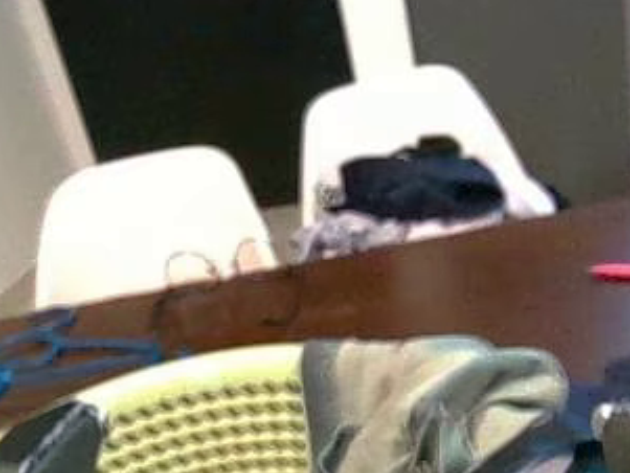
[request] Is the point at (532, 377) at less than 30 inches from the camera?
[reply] yes
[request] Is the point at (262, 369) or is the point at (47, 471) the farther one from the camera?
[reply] Looks like the point at (262, 369).
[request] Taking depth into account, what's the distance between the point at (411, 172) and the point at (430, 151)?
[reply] Around 4.2 inches.
